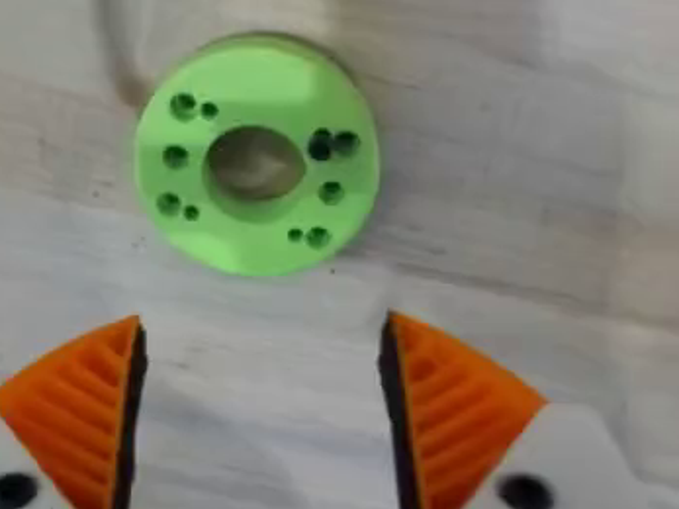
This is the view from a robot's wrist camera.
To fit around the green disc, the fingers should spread 86 mm.
